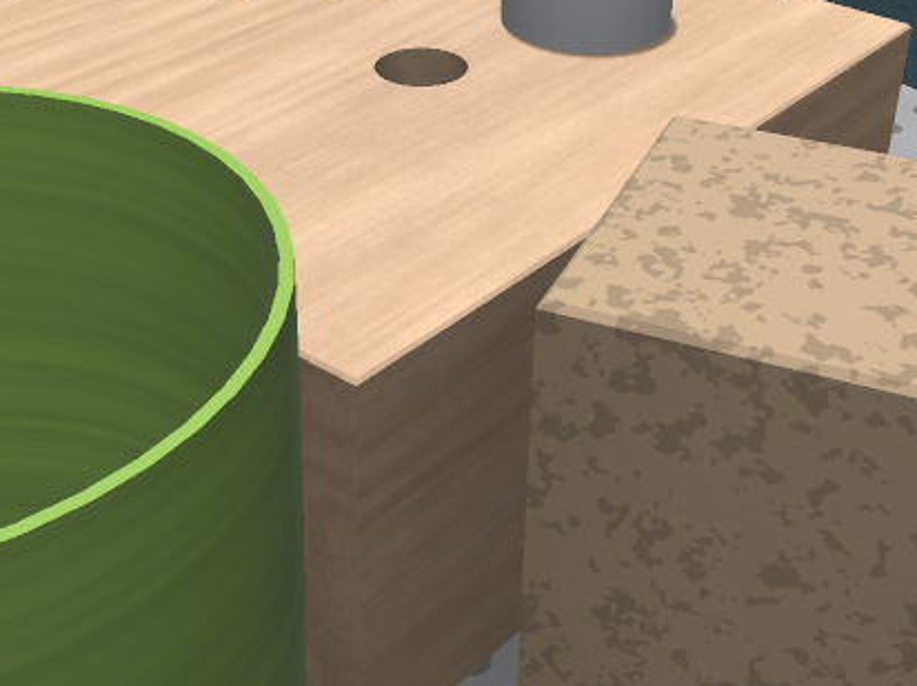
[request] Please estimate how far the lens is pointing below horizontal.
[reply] around 34 degrees
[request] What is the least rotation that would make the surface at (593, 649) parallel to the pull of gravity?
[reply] around 0 degrees
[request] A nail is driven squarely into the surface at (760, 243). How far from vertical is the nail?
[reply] around 0 degrees
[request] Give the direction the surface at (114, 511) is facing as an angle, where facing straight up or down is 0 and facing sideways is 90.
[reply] around 89 degrees
